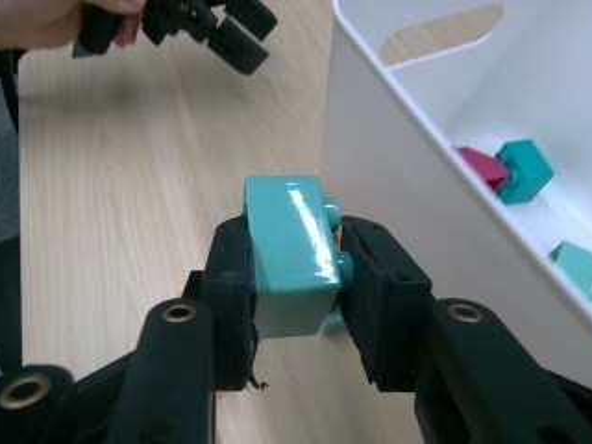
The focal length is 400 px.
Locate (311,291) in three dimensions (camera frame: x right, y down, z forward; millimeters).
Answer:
(3, 15, 90)

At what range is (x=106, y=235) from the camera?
0.896 feet

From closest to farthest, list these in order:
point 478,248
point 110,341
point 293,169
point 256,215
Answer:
point 256,215
point 478,248
point 110,341
point 293,169

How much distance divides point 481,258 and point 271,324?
0.239 feet

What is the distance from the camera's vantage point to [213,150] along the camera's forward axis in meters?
0.32

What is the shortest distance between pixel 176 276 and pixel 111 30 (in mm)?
191

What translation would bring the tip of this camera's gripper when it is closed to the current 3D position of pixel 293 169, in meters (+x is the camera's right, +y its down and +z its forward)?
(-0.002, -0.047, 0.199)

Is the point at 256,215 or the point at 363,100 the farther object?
the point at 363,100

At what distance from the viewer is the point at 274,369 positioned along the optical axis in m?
0.23

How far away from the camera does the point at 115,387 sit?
2.47 inches

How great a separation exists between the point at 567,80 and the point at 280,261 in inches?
10.46

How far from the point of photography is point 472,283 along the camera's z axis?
14.1cm

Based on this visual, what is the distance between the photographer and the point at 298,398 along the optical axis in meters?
0.22

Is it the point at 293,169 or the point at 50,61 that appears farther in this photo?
the point at 50,61

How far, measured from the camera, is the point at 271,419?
0.22 m

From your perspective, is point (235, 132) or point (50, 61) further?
point (50, 61)

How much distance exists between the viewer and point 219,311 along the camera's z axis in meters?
0.07

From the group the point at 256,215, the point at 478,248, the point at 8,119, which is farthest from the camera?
the point at 8,119

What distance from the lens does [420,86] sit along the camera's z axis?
10.42 inches

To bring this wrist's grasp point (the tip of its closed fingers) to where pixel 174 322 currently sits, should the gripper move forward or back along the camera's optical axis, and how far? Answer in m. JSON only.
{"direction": "back", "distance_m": 0.048}

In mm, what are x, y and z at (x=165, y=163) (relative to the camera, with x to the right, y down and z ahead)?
(-103, -46, 310)

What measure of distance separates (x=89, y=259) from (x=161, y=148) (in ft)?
0.35

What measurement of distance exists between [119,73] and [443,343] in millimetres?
392

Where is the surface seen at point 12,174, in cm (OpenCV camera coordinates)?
(-77.9, -13.0, 103.4)

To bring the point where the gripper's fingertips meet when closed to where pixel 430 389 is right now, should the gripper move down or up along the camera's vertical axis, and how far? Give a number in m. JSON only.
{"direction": "down", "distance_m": 0.023}

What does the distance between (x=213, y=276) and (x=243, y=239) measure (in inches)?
0.69

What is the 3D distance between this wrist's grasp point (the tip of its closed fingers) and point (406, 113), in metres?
0.06
